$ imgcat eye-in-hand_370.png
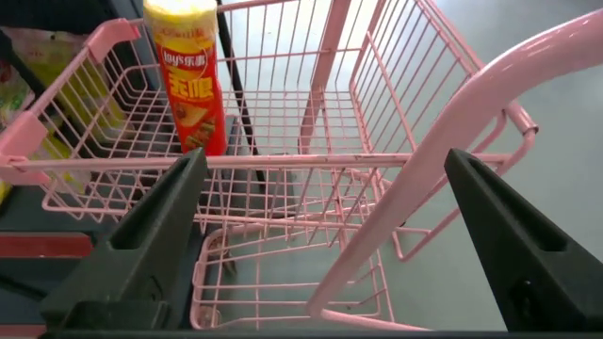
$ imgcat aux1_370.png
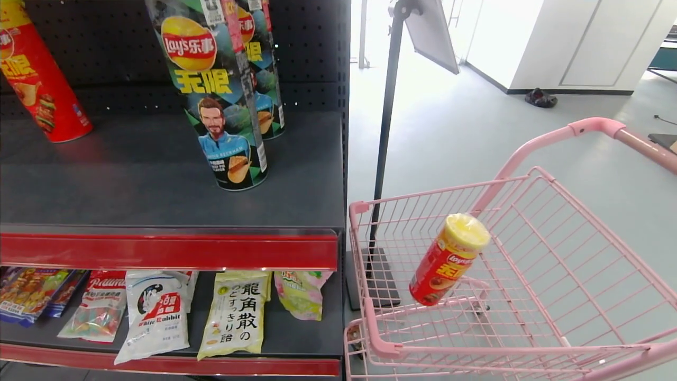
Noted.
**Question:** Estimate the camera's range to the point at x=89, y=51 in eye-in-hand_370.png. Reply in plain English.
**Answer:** Depth: 376mm.

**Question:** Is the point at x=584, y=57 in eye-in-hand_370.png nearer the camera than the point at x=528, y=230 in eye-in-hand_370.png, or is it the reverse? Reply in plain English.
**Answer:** The point at x=528, y=230 in eye-in-hand_370.png.

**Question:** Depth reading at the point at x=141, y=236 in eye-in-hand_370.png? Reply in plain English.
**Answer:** Somewhere near 83mm.

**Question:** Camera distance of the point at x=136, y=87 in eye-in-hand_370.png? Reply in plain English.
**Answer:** It's roughly 488mm from the lens.

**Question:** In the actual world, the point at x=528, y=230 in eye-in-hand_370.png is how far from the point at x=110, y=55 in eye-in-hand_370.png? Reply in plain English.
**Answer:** Roughly 532mm in a straight line.

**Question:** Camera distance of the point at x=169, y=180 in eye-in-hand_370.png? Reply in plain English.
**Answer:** It's about 100mm away.

